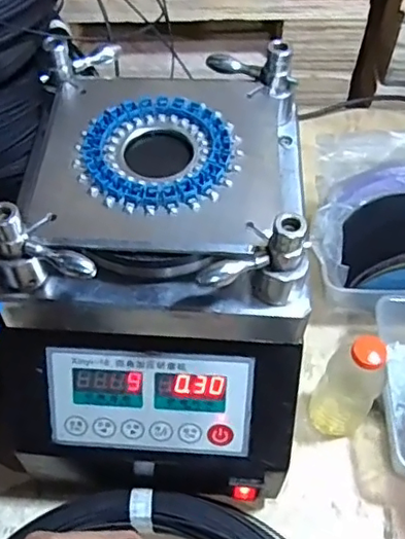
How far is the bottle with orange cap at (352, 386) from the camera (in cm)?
53.5
